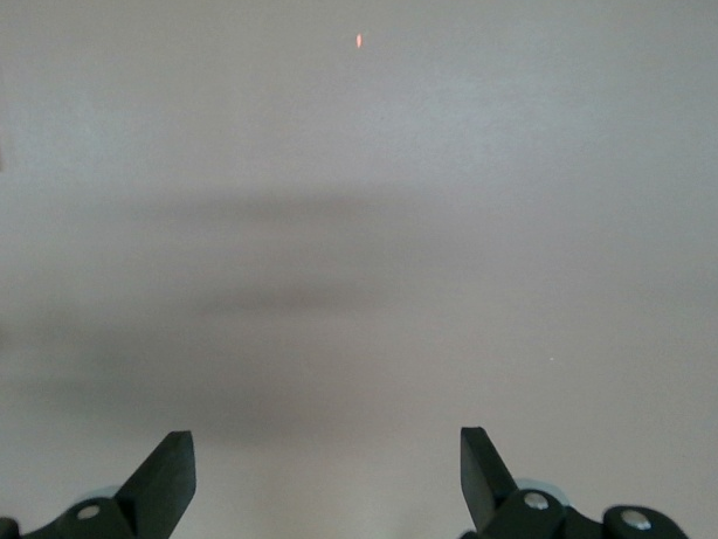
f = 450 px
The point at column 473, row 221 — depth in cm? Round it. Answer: 50 centimetres.
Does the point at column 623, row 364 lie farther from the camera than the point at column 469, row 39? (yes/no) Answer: Yes.
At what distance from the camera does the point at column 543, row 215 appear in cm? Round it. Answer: 49 centimetres.
